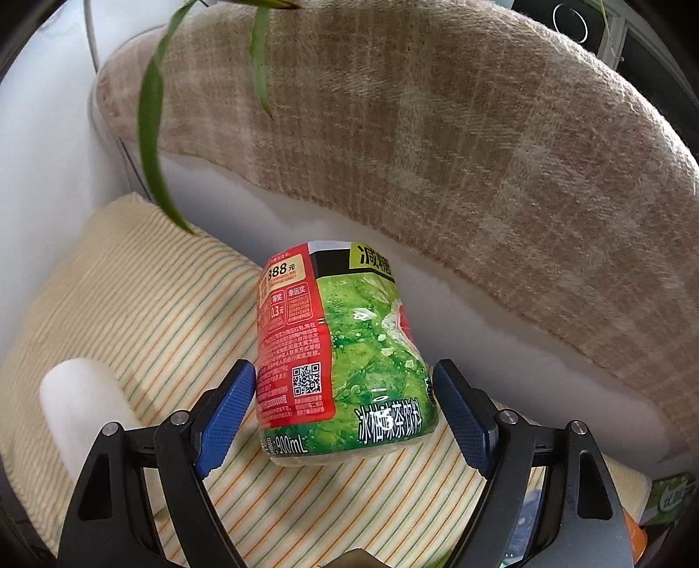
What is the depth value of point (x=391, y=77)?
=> Roughly 8.0 cm.
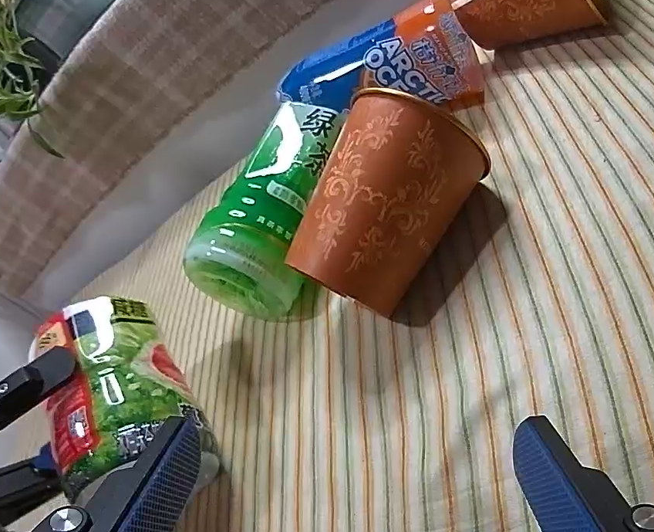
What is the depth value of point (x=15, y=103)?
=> Roughly 35.4 cm.
